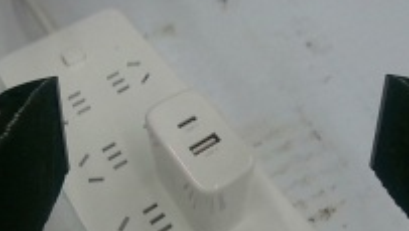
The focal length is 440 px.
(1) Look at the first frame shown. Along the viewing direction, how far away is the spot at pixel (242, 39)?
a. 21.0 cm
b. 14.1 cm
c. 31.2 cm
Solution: c
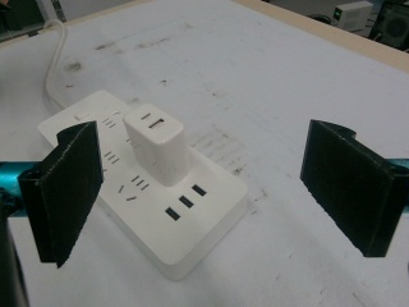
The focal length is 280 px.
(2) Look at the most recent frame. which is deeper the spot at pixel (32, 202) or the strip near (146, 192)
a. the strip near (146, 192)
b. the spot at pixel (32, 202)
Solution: a
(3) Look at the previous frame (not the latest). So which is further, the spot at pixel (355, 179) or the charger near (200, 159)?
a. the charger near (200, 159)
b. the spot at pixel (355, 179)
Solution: b
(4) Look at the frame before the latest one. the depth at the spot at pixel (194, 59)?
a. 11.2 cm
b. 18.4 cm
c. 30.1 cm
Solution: c
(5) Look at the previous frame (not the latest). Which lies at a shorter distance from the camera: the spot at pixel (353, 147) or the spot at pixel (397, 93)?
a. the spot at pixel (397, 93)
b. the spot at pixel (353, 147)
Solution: a
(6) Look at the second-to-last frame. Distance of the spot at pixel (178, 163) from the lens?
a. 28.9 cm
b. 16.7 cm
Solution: b
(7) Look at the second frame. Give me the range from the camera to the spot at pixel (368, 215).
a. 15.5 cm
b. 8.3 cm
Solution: b
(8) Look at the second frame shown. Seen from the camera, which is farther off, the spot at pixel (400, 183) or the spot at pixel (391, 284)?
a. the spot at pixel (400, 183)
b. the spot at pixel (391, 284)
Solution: b
